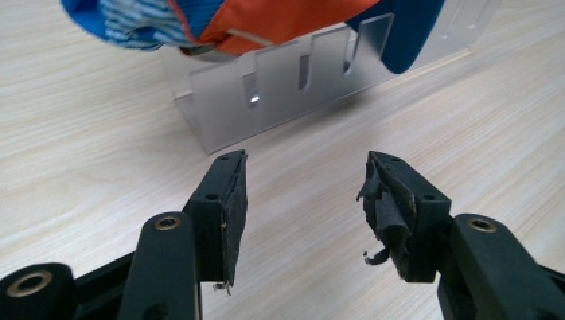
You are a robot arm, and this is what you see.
Tell me how far into the scene the spot at column 421, row 120 sits, measured from the camera. Measure in m.
0.234 meters
Along the optical axis, what's the offset from the spot at column 332, row 167 to the spot at column 357, row 110? Measure in m.
0.035 meters
Can you tell how far the spot at column 58, row 128 is from the camera? Measure in m.
0.207 meters
Could you estimate how far the spot at column 548, row 201 is from the camera? Measure in m.
0.194 meters
